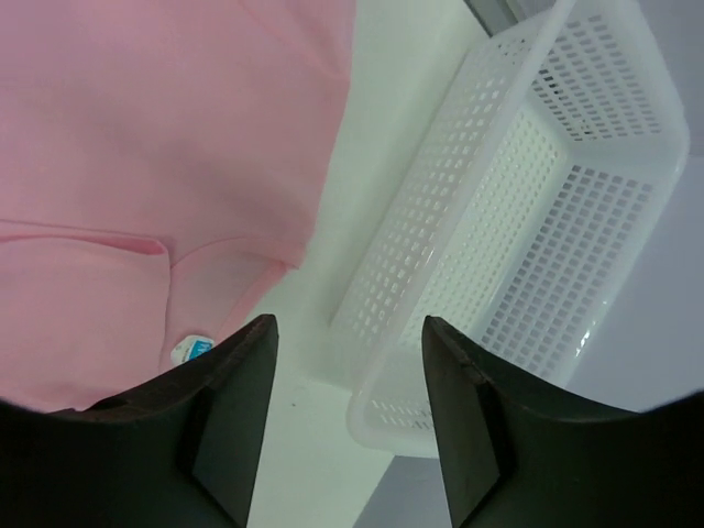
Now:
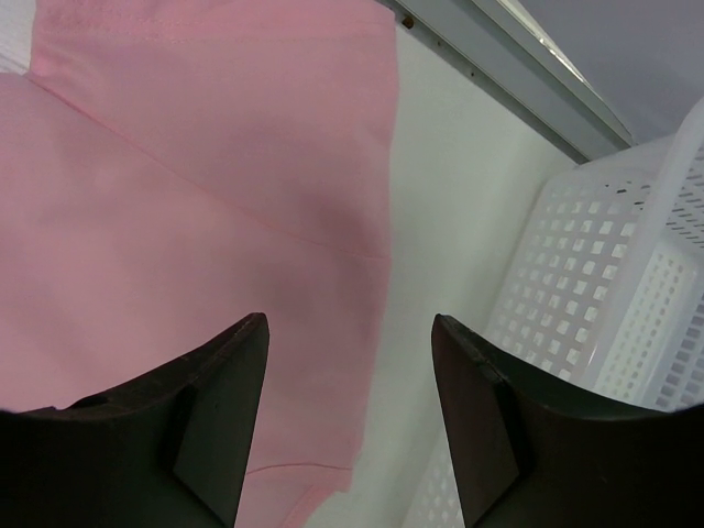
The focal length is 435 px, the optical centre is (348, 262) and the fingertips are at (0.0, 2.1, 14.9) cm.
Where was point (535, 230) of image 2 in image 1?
[454, 94]
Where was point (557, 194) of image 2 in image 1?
[472, 63]
